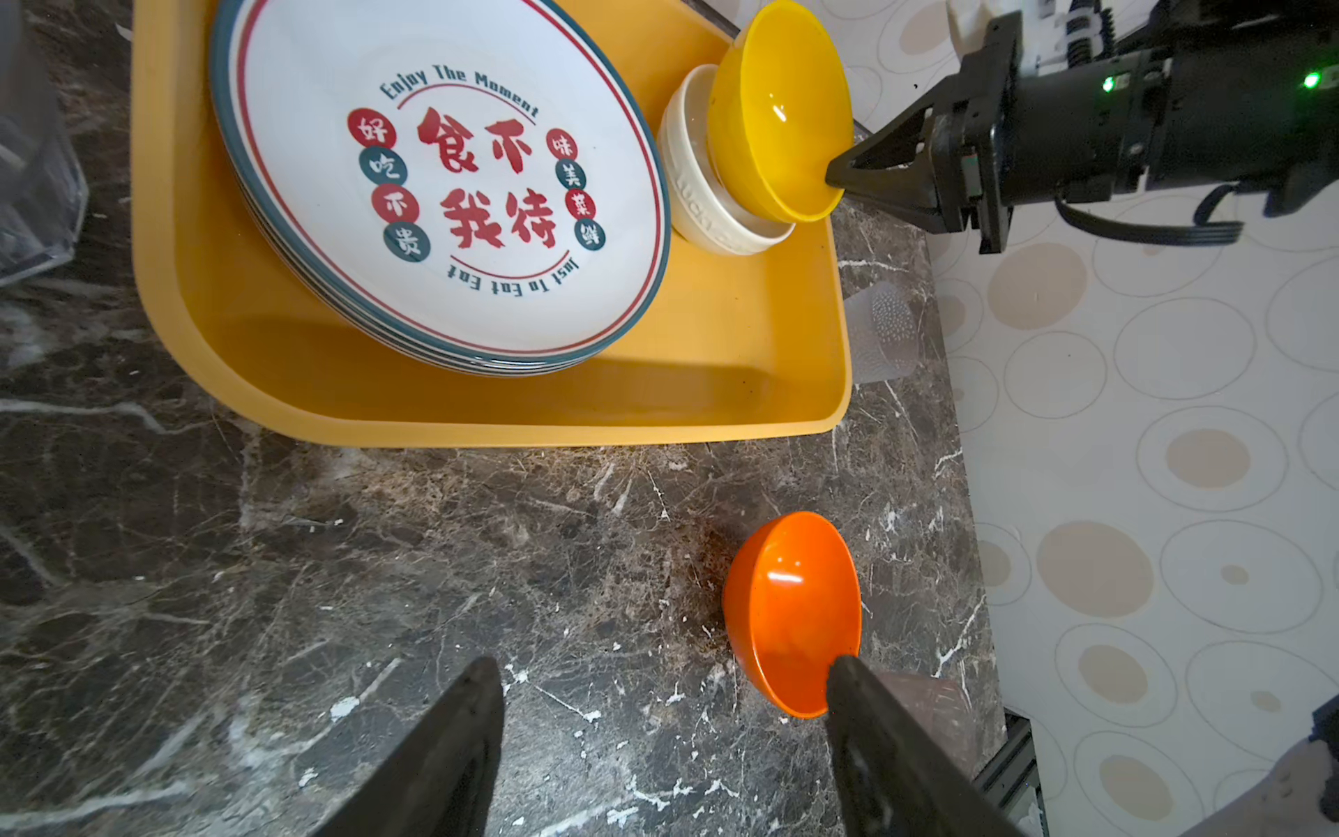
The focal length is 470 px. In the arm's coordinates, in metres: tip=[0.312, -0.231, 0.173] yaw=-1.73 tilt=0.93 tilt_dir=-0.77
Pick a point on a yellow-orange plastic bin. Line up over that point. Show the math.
Yellow-orange plastic bin: pixel (732, 364)
Spot straight below the gripper: (442, 608)
Offset right in the image ≈ 0.191 m
Offset up in the image ≈ 0.153 m
Image right, in the arm's axes = (cos(yaw), sin(yaw)) = (cos(-1.73), sin(-1.73)) = (-0.159, -0.987)
Image up, in the arm's axes = (-sin(yaw), cos(yaw)) = (0.987, -0.159)
Move = offset right * image right + offset up * image up = 0.191 * (-0.159, -0.987) + 0.153 * (0.987, -0.159) = (0.121, -0.213) m
New position = tip + move = (0.312, -0.231) + (0.121, -0.213) = (0.433, -0.444) m
Distance to move = sqrt(0.121^2 + (-0.213)^2) = 0.245 m
Lined up before moving (within 0.02 m)? 0.245 >= 0.02, so no
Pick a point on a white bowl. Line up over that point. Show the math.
White bowl: pixel (713, 222)
Spot straight below the gripper: (442, 608)
Offset right in the image ≈ 0.119 m
Offset up in the image ≈ 0.207 m
Image right, in the arm's axes = (cos(yaw), sin(yaw)) = (cos(-1.73), sin(-1.73)) = (-0.159, -0.987)
Image up, in the arm's axes = (-sin(yaw), cos(yaw)) = (0.987, -0.159)
Move = offset right * image right + offset up * image up = 0.119 * (-0.159, -0.987) + 0.207 * (0.987, -0.159) = (0.185, -0.150) m
New position = tip + move = (0.312, -0.231) + (0.185, -0.150) = (0.497, -0.381) m
Distance to move = sqrt(0.185^2 + (-0.150)^2) = 0.238 m
Lined up before moving (within 0.02 m)? 0.238 >= 0.02, so no
